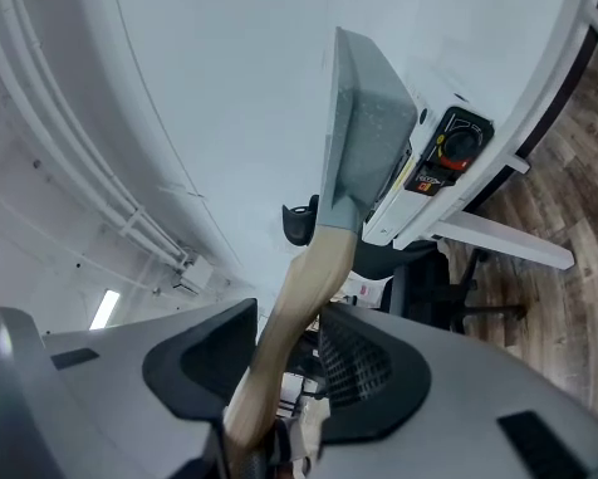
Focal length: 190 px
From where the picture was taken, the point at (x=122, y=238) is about 233.1cm away.
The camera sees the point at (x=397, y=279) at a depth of 61.7cm.
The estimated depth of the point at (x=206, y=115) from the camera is 89.4cm.
